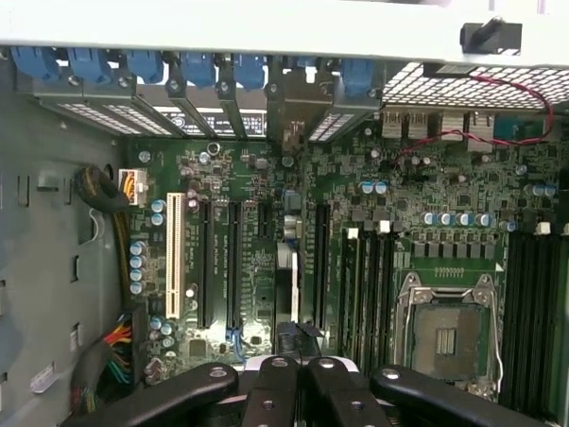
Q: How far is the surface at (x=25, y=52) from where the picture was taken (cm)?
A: 13.2 cm.
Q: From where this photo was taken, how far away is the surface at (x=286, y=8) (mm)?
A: 112 mm.
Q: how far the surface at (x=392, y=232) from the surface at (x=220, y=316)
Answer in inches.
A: 5.3 in.
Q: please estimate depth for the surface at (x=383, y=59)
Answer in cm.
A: 11.8 cm.
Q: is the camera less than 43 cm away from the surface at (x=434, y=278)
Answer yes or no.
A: Yes.
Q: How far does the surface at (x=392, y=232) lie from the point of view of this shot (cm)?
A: 25.6 cm.
